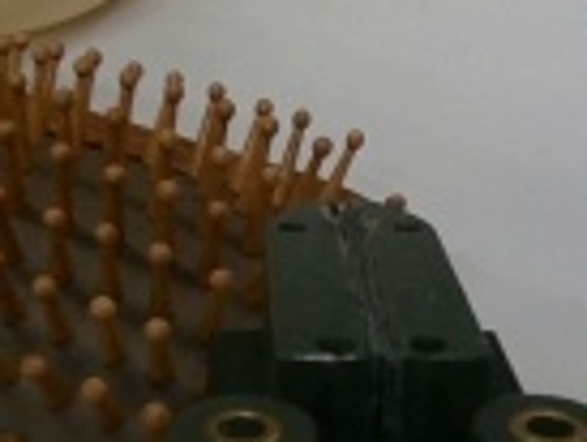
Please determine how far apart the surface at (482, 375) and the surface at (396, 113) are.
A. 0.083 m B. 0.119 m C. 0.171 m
B. 0.119 m
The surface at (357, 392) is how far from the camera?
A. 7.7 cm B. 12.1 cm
A. 7.7 cm
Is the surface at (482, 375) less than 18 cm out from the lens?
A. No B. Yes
B. Yes
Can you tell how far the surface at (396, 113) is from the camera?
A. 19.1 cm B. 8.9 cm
A. 19.1 cm
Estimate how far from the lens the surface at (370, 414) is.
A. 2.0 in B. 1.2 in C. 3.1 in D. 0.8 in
C. 3.1 in
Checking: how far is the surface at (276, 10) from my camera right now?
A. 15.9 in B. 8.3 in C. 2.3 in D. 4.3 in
B. 8.3 in
